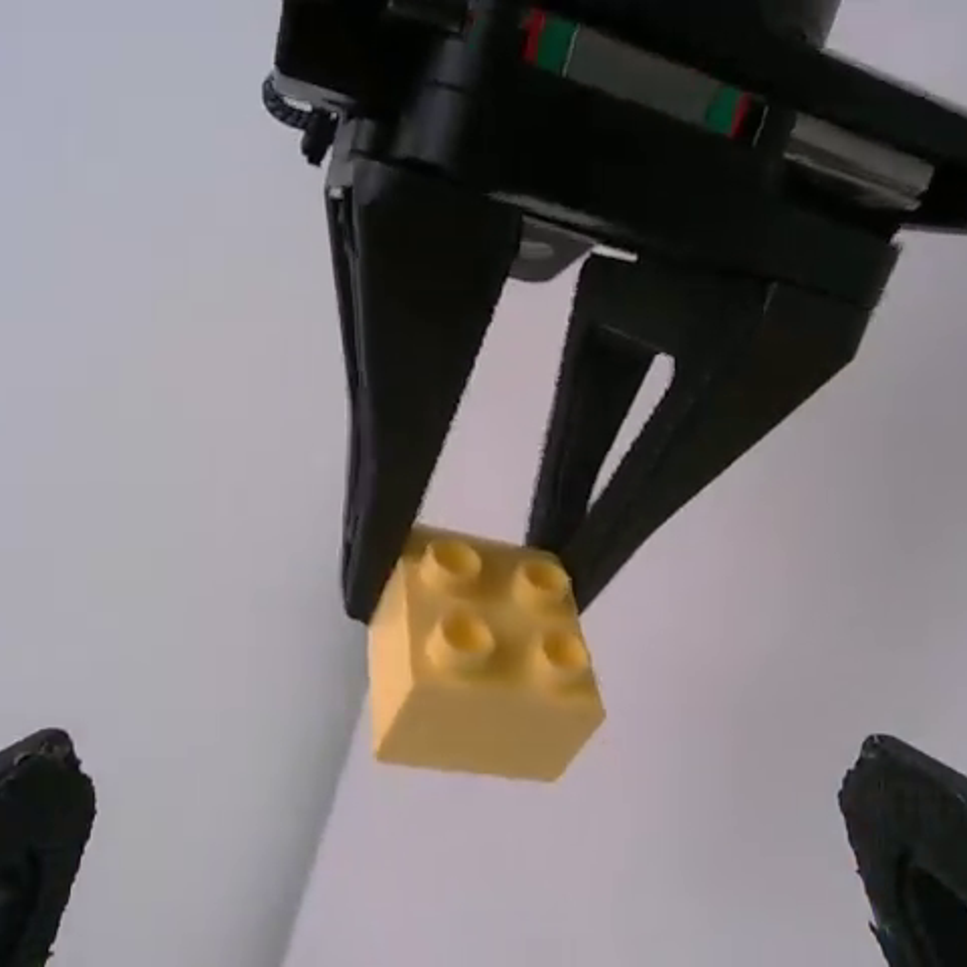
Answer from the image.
Prompt: How wide is the yellow block at (488,661) from the gripper's point of view? A rough figure will do.
Response: Approximately 4 centimeters

Prompt: How much distance separates the camera from the yellow block at (488,661)? A rough figure will do.
Response: Approximately 11 centimeters

